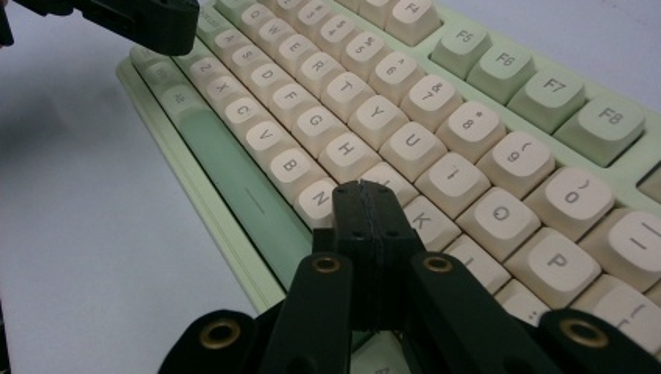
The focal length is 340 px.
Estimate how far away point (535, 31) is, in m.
0.179
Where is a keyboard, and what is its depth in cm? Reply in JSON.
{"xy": [325, 94], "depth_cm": 14.2}
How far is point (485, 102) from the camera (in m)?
0.124
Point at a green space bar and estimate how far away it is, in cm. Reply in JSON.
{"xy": [278, 232], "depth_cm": 11.5}
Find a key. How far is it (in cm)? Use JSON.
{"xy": [622, 242], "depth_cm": 9.0}
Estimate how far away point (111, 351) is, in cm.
13.2
